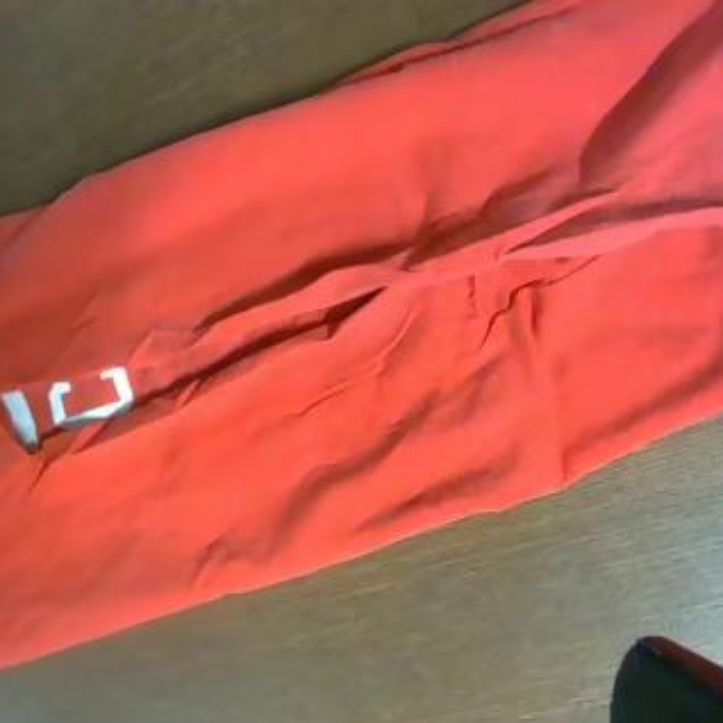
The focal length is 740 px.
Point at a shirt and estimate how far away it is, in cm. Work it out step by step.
Position in the image: (283, 389)
Opposite edges: (214, 130), (352, 556)
Span in the image = √((352 - 214)² + (556 - 130)²) = 448 px
Actual span ≈ 23.1 cm
Depth = focal length × actual span / span in the image = 740 × 23.1 / 448 = 38.2 cm
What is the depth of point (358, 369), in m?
0.368
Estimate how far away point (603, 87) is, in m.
0.335
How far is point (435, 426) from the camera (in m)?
0.357
